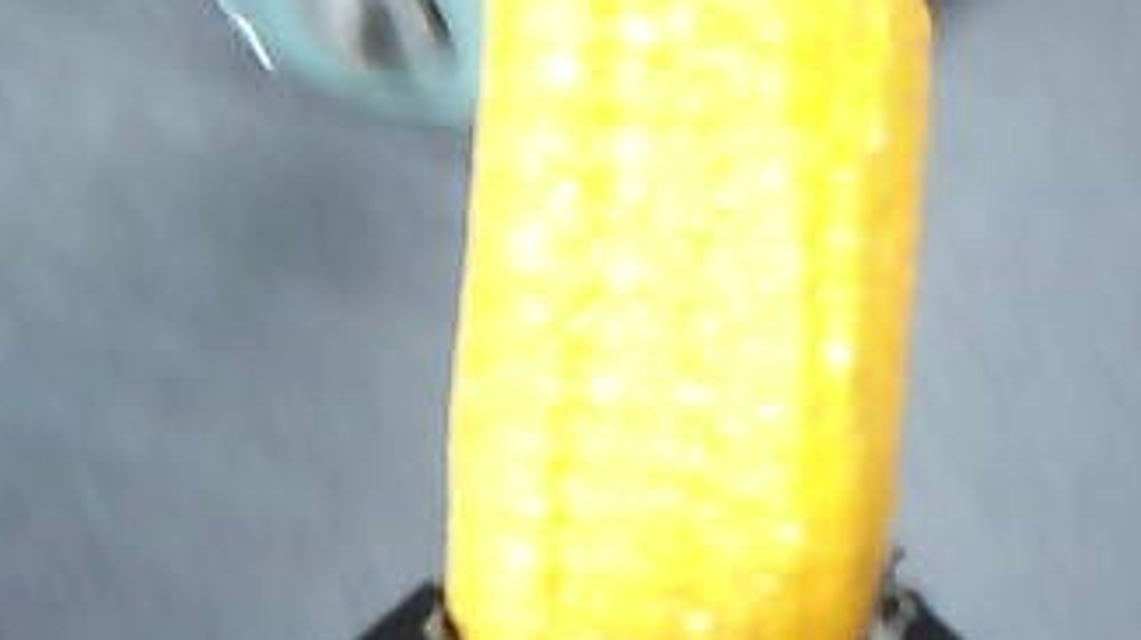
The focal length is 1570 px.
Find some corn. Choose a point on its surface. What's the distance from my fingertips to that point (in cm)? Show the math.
Where the fingertips would meet: at (674, 620), depth ≈ 13.4 cm
Corn: at (705, 57), depth ≈ 11.2 cm
Forward = object depth - fingertip depth = 11.2 - 13.4 = -2.2 cm
Right of the fingertips ≈ 0.2 cm
Down from the fingertips ≈ -4.4 cm
Distance = sqrt(forward^2 + right^2 + down^2) = sqrt((-2.2)^2 + 0.2^2 + (-4.4)^2) = 4.9 cm
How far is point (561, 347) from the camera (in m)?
0.114
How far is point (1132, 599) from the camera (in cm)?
37.5
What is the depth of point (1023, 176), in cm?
43.8
